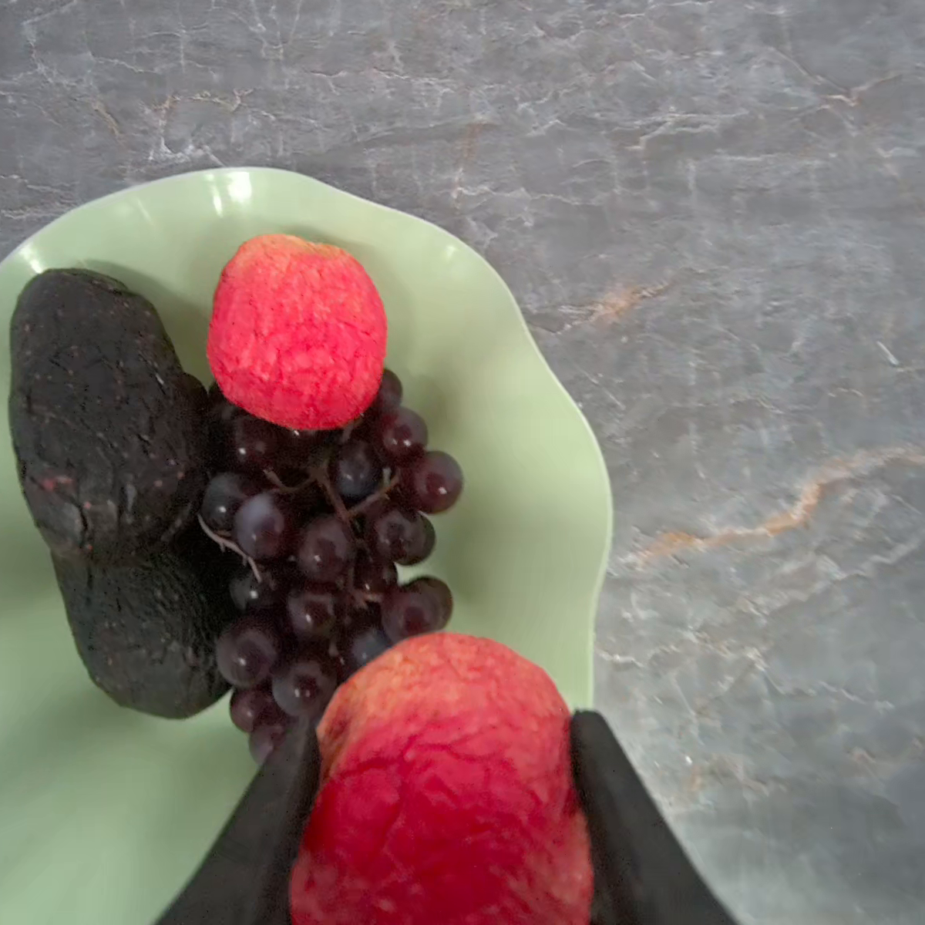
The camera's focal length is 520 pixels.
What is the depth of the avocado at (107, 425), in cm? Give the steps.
Real span ≈ 8.0 cm
Edge pixels: (104, 275), (111, 562)
Span in pixels = √((111 - 104)² + (562 - 275)²) = 287 px
Depth = focal length × real span / span in pixels = 520 × 8.0 / 287 = 14.5 cm
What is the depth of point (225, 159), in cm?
23.7
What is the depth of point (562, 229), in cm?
23.6
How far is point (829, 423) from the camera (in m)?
0.228
